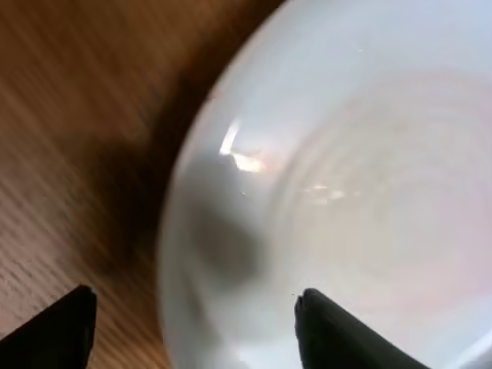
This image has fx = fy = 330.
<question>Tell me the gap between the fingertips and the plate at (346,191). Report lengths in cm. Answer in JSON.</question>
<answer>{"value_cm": 6.4}</answer>
